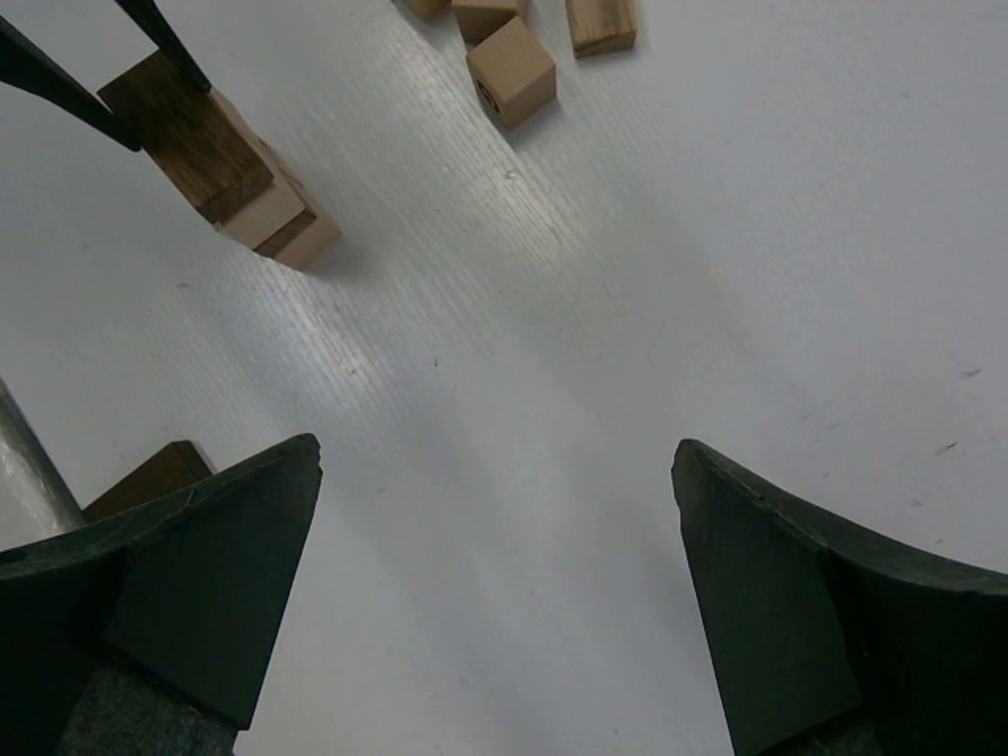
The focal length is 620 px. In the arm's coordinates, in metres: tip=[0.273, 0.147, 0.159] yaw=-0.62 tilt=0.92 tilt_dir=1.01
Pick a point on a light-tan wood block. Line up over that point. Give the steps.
Light-tan wood block: at (474, 24)
Where the gripper would land: (533, 425)
Offset right in the image ≈ -0.027 m
Offset up in the image ≈ 0.189 m
Image right, in the arm's axes = (cos(yaw), sin(yaw)) = (cos(-0.62), sin(-0.62)) = (0.814, -0.581)
Image up, in the arm's axes = (-sin(yaw), cos(yaw)) = (0.581, 0.814)
Move = offset right · image right + offset up · image up = -0.027 · (0.814, -0.581) + 0.189 · (0.581, 0.814) = (0.088, 0.170) m
Target = tip + move = (0.273, 0.147) + (0.088, 0.170) = (0.361, 0.317) m
Length of the move = √(0.088² + 0.170²) = 0.191 m
Lined up before the move (within 0.02 m)? 0.191 ≥ 0.02, so no
